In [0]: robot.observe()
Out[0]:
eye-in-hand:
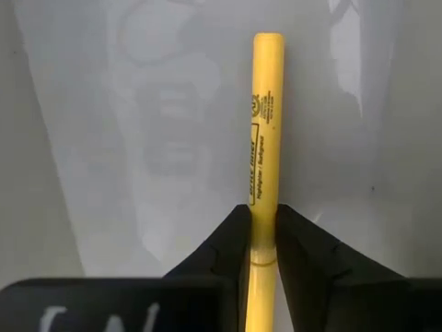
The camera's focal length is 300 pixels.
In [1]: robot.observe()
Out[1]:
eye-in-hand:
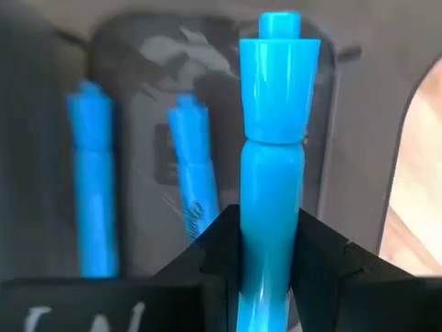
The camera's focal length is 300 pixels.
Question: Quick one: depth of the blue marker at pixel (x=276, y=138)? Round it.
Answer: Somewhere near 7 cm.

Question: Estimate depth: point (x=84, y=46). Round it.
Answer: Approximately 14 cm.

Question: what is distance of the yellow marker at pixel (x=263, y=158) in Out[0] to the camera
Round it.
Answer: Depth: 10 cm.

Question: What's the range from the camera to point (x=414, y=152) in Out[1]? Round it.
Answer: Somewhere near 15 cm.

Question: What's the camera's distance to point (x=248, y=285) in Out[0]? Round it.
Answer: Roughly 8 cm.

